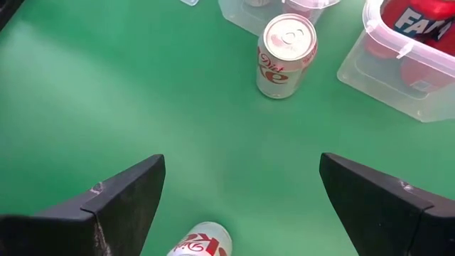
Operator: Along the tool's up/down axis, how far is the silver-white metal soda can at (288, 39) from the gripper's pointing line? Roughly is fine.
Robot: 6 cm up
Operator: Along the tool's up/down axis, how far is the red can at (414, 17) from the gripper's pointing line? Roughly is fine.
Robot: 8 cm up
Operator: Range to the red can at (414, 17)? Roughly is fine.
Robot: 25 cm
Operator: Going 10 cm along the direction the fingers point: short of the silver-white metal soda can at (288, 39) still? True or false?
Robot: True
